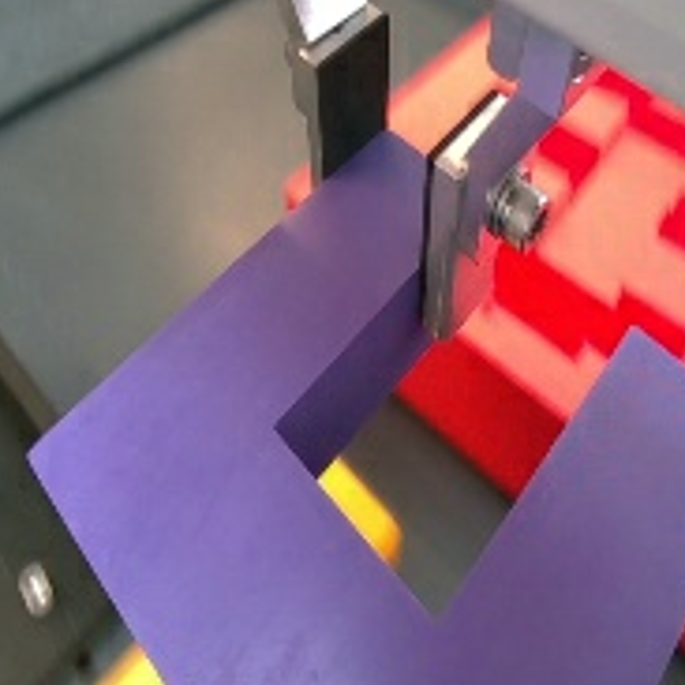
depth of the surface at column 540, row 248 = 27cm
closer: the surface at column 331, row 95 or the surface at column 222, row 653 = the surface at column 222, row 653
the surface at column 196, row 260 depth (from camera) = 32cm
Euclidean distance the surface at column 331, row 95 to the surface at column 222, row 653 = 10cm
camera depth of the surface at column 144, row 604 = 10cm
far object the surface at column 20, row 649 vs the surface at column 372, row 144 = the surface at column 20, row 649
